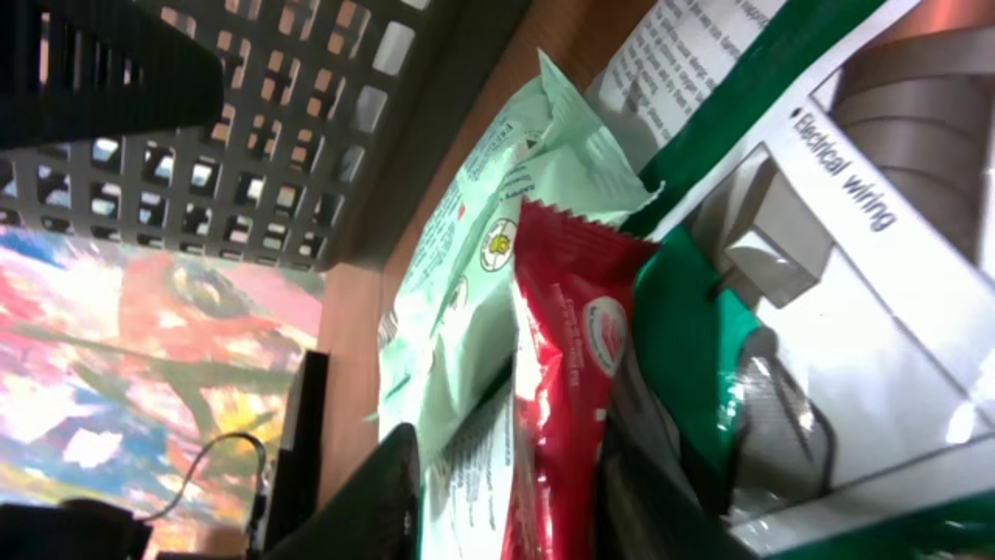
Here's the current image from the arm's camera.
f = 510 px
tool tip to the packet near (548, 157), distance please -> 2.8in
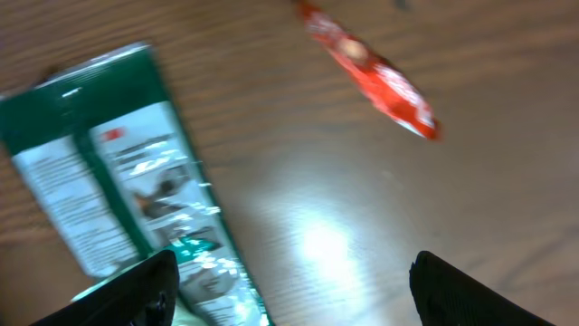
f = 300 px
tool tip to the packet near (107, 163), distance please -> 8.1in
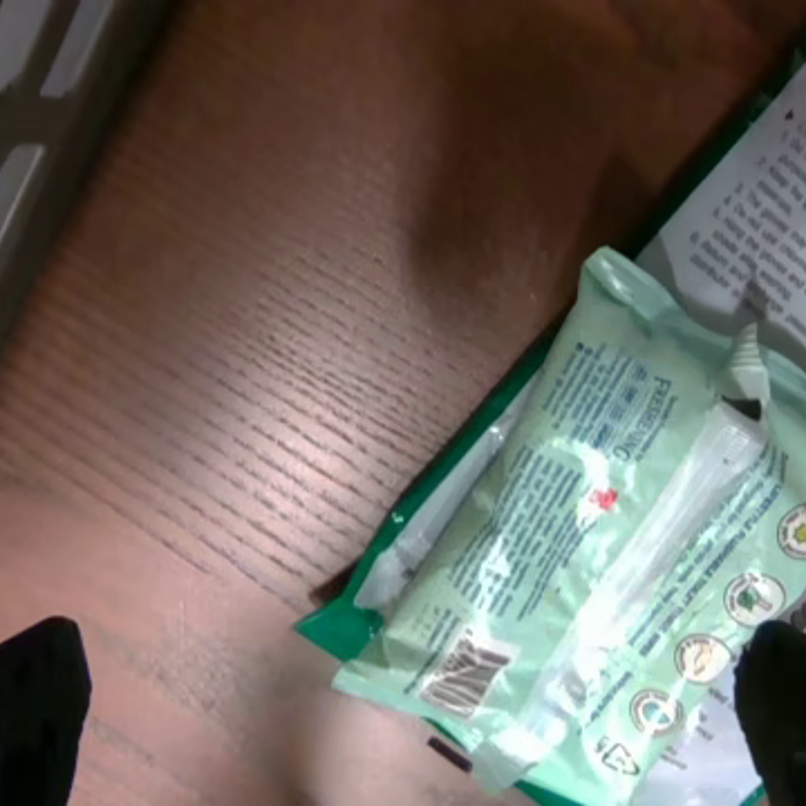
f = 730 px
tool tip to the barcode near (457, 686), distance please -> 3.7in
